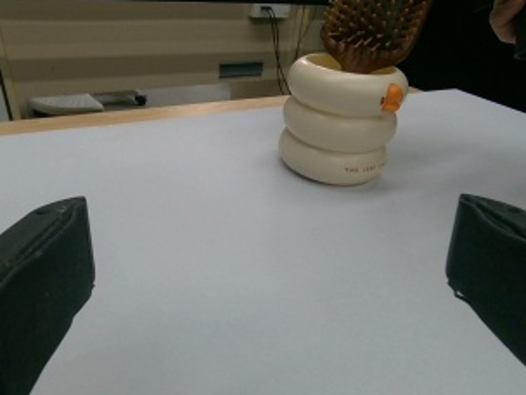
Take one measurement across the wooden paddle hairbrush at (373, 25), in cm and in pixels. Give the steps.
Real size ≈ 8.1 cm
Edges: (324, 25), (423, 25)
Apparent size = 423 - 324 = 99 px
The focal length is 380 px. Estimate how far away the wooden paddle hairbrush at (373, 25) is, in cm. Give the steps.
Distance = focal length * real size / apparent size = 380 * 8.1 / 99 = 31.1 cm
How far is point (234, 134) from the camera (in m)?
0.420
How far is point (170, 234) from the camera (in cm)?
26.1
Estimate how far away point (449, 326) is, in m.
0.208
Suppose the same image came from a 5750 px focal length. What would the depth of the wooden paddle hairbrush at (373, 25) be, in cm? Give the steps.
Distance = focal length * real size / apparent size = 5750 * 8.1 / 99 = 470.5 cm
